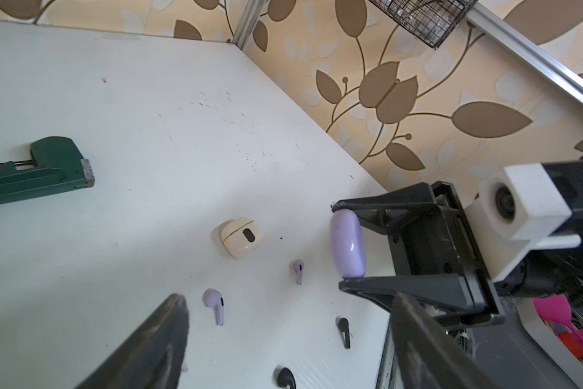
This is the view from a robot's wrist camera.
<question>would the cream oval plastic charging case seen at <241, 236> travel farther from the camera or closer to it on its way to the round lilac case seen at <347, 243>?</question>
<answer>closer</answer>
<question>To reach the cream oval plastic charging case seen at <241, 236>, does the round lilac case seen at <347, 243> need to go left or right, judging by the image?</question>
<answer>left</answer>
